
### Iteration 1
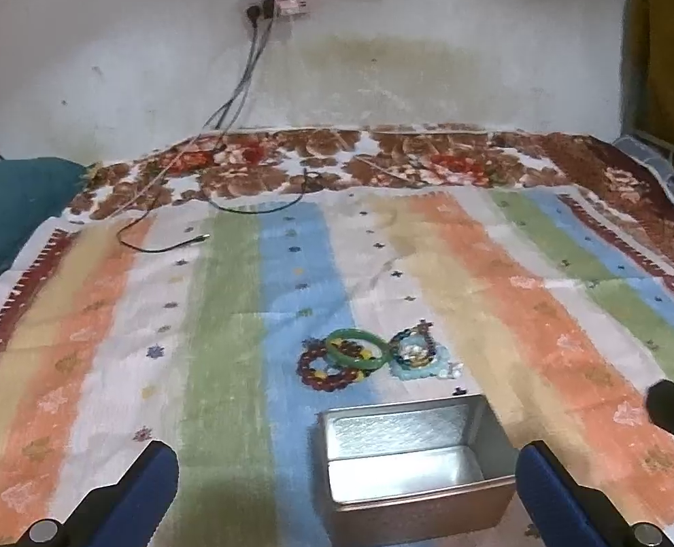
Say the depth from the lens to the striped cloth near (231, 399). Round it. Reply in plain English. 0.40m, roughly.
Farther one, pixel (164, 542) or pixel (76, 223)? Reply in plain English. Pixel (76, 223) is deeper.
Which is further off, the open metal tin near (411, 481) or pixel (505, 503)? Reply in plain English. The open metal tin near (411, 481) is further.
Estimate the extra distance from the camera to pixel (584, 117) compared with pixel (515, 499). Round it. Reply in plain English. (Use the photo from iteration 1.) About 0.87m.
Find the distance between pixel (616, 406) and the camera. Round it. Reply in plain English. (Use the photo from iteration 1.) The camera is 0.38m from pixel (616, 406).

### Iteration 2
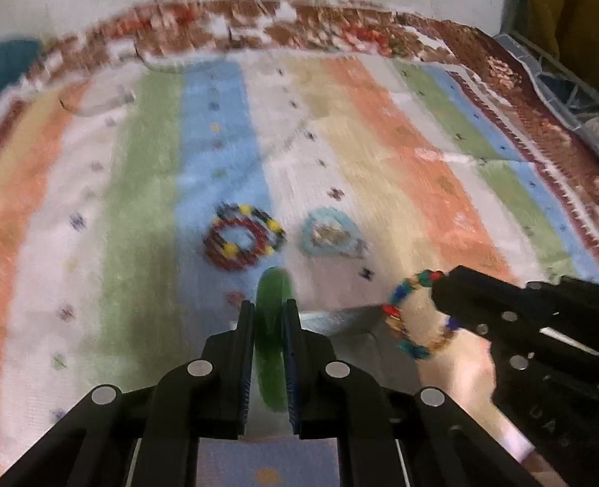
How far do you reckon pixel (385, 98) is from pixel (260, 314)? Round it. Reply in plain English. Looks like 0.59m.

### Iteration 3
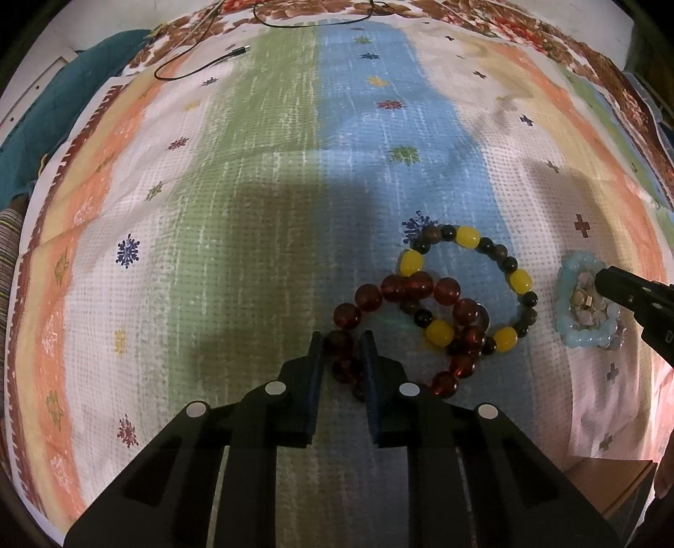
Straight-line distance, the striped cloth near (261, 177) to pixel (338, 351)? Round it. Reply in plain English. approx 0.11m
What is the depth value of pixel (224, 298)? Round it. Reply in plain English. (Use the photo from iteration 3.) Approximately 0.12m.

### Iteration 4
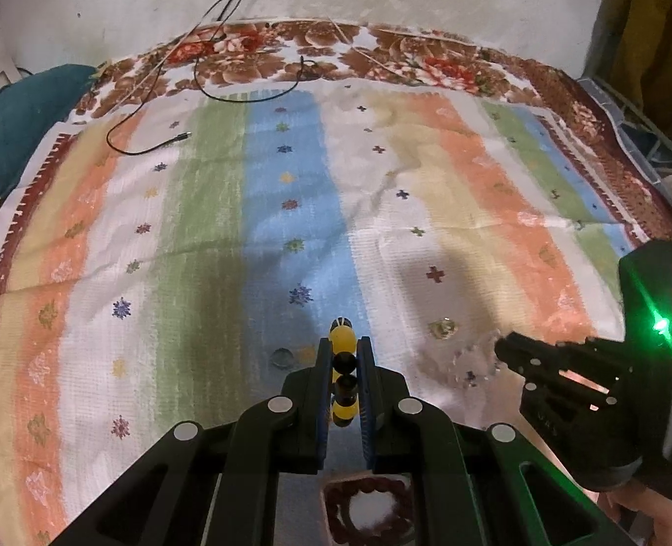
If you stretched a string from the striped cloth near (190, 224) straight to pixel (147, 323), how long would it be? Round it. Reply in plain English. ~0.13m
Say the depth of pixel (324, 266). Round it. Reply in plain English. It's roughly 0.31m from the lens.
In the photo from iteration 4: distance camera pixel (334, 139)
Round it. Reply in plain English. Pixel (334, 139) sits about 0.43m away.

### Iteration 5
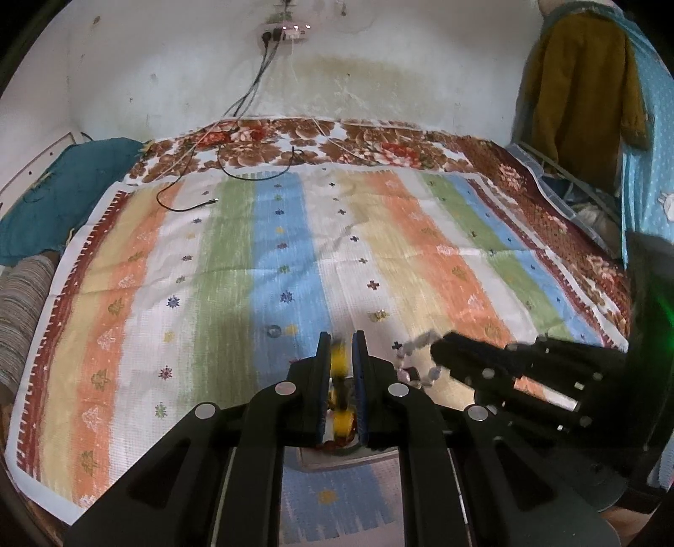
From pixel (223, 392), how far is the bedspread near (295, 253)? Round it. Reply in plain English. The distance is about 0.27m.

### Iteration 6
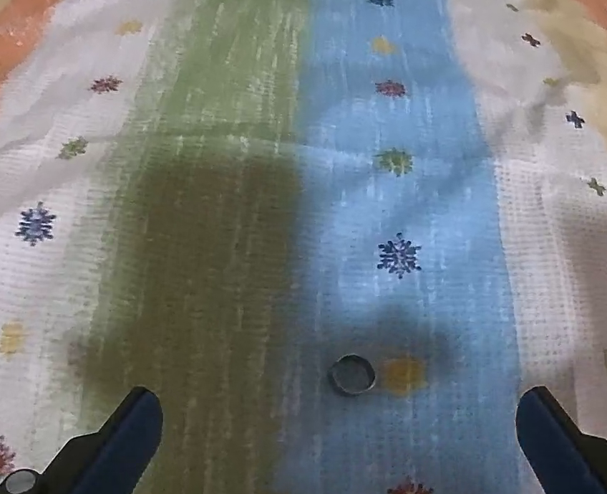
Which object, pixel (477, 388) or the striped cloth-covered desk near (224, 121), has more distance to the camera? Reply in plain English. Farther: the striped cloth-covered desk near (224, 121)
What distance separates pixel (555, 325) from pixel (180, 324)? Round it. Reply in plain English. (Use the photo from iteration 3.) Looks like 0.21m.
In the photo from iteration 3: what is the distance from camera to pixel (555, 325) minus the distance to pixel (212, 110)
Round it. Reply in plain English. Depth difference is -0.07m.
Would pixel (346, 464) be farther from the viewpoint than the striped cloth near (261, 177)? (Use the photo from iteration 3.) no
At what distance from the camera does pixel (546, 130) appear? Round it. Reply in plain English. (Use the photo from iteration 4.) Estimated at 0.58m.
